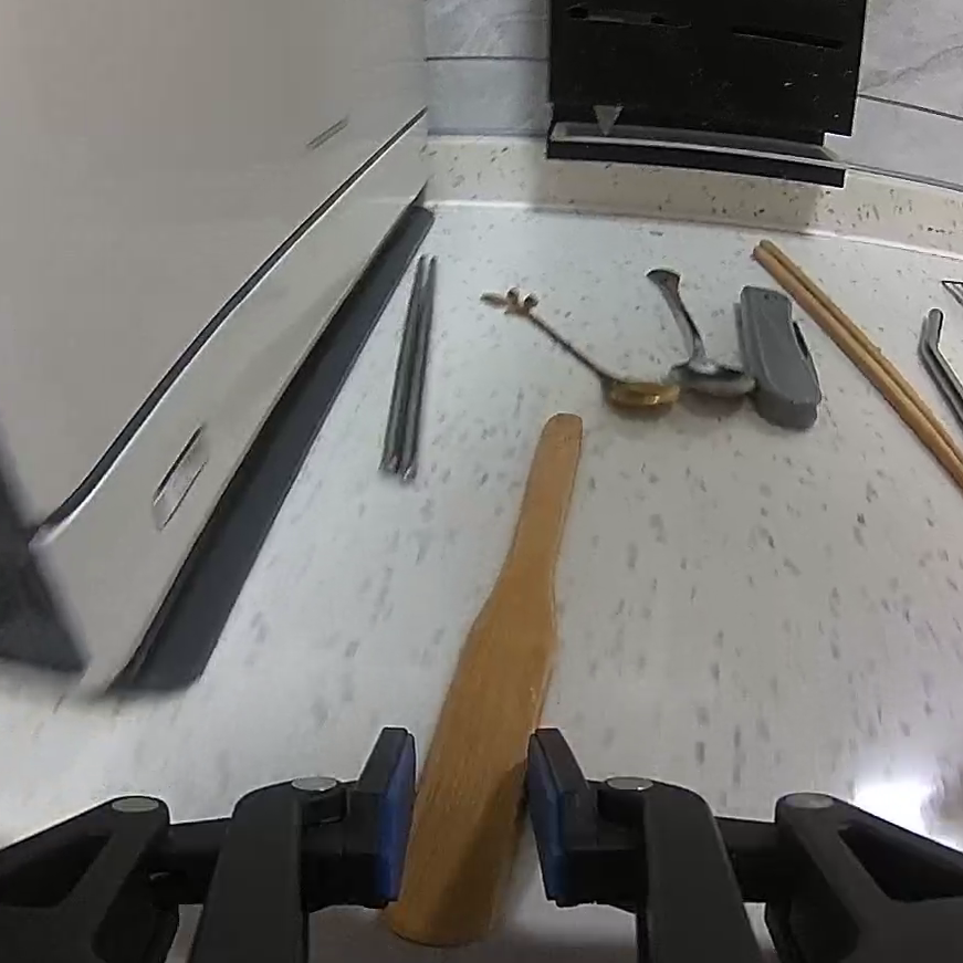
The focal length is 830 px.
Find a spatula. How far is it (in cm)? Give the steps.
Location: (500, 668)
Opposite edges: (455, 669), (547, 692)
Span in the image = sqrt((547 - 455)**2 + (692 - 669)**2) = 95 px
Actual span ~ 2.2 cm
Depth = focal length * actual span / span in the image = 830 * 2.2 / 95 = 19.2 cm
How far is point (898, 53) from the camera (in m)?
0.354
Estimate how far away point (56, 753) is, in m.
0.170
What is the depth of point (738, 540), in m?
0.223
